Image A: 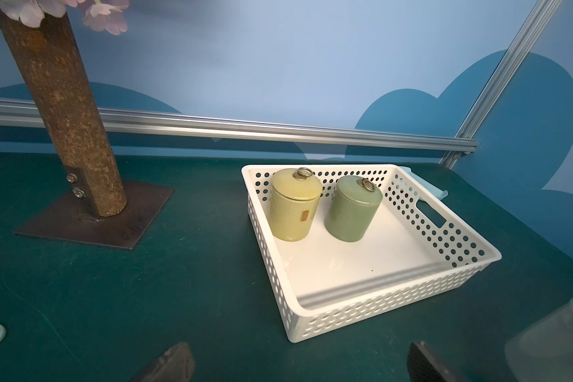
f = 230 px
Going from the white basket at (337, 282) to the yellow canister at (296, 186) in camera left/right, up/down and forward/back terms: 2.3 inches to the left, 5.1 inches up and 0.1 inches back.
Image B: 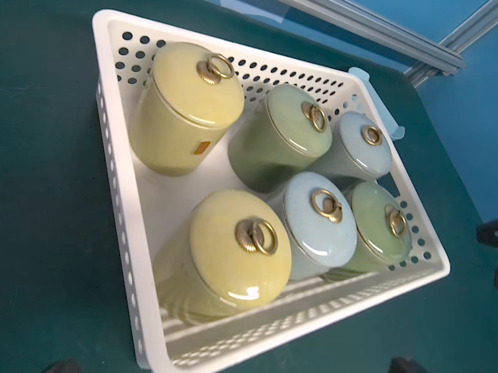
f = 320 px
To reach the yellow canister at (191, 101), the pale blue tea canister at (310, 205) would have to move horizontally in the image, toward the left.
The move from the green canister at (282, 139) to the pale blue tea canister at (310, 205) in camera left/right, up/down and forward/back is 0.7 inches to the right, 2.1 inches down and 1.5 inches back.
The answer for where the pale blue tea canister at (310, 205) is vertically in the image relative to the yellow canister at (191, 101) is down.
